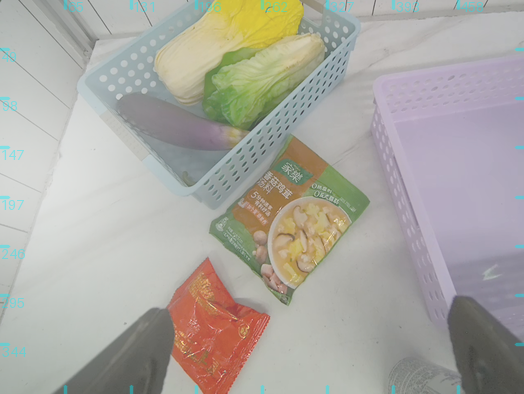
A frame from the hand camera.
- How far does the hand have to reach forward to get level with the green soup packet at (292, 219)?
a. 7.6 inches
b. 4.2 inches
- a.
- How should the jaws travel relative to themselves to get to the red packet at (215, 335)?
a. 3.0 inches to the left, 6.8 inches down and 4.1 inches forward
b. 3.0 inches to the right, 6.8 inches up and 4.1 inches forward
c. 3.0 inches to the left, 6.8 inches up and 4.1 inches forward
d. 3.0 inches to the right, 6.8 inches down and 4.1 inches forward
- a.
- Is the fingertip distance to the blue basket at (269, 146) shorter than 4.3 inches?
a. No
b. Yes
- a.
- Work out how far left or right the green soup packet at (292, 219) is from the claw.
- 0.1 inches to the left
